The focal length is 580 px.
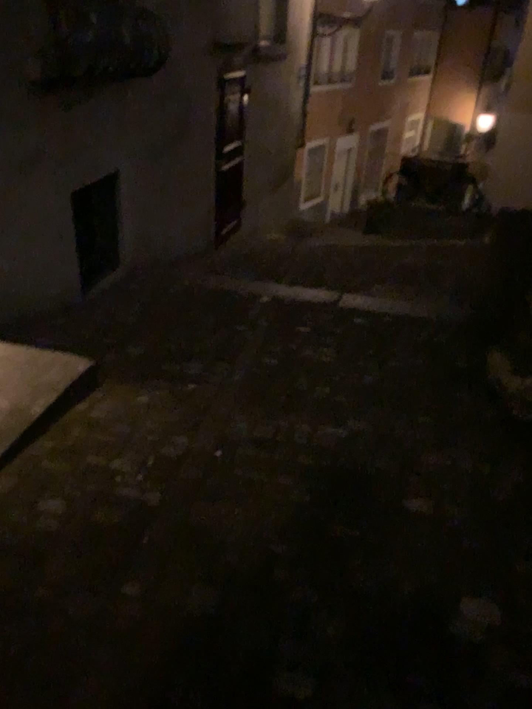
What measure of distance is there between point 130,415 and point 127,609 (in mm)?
1036

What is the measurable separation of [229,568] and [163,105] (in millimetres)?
4087

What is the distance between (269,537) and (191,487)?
354 mm

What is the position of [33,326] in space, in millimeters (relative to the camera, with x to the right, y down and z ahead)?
(-1291, -111, 3227)

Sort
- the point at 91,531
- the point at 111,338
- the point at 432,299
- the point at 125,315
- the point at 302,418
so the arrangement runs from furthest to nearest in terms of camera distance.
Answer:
the point at 432,299 > the point at 125,315 > the point at 111,338 > the point at 302,418 > the point at 91,531

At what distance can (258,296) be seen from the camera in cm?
439

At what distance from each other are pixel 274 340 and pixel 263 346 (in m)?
0.13

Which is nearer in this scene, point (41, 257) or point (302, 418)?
point (302, 418)

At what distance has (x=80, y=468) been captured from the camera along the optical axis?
2037mm

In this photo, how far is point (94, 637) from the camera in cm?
142

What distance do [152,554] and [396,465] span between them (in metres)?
1.03

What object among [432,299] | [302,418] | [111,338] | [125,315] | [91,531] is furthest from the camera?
[432,299]

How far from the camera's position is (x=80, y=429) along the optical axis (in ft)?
7.42

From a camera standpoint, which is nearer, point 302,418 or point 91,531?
point 91,531

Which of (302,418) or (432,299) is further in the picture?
(432,299)

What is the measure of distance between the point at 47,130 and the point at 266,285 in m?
2.05

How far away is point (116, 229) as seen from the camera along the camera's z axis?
14.8 ft

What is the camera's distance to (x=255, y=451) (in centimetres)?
228

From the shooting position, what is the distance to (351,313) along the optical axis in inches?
165

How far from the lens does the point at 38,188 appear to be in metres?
3.16

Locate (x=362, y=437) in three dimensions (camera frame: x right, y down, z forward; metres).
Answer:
(0.42, 0.38, 2.45)

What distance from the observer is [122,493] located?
194 centimetres

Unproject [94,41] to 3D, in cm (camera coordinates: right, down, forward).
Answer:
(-90, -162, 306)
